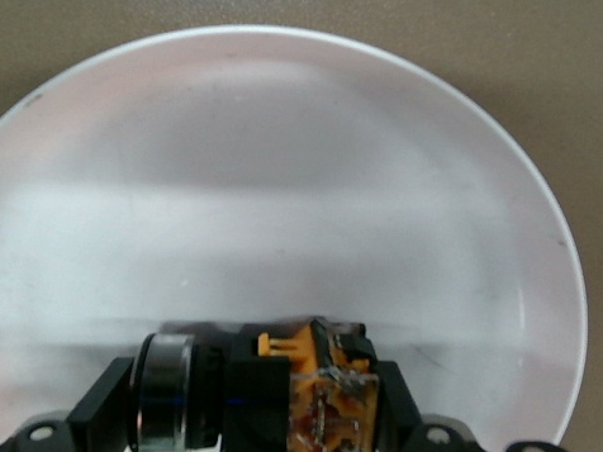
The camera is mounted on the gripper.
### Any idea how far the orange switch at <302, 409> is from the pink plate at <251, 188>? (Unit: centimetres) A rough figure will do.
About 6 centimeters

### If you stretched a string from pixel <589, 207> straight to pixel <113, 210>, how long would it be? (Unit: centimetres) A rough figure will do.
About 14 centimeters

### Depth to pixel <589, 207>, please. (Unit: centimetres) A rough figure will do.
About 15 centimeters

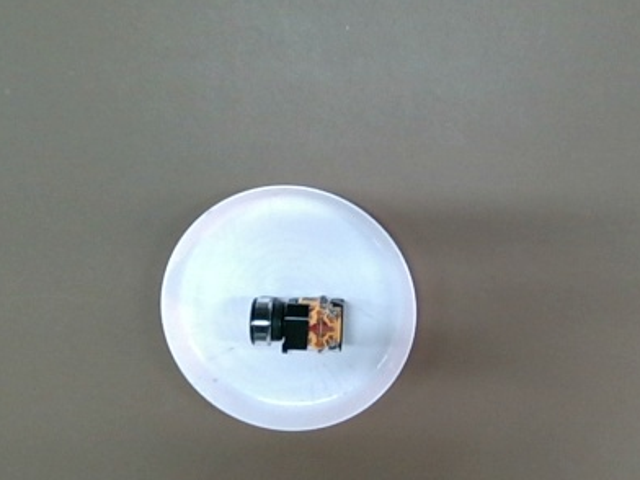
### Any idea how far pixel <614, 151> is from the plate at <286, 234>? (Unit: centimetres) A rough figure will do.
About 24 centimeters

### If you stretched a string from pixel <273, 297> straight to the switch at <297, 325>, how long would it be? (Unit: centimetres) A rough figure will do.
About 3 centimeters

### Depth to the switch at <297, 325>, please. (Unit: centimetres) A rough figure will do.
About 45 centimeters

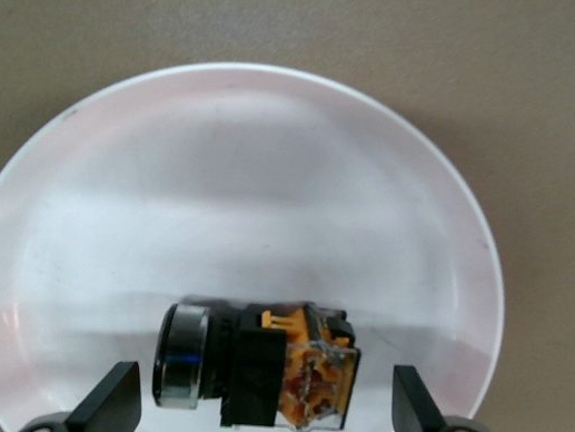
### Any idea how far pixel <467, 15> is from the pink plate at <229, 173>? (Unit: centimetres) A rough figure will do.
About 9 centimeters

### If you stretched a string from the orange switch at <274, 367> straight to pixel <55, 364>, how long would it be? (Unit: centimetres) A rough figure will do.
About 9 centimeters

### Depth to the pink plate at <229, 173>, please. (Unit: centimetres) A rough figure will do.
About 15 centimeters

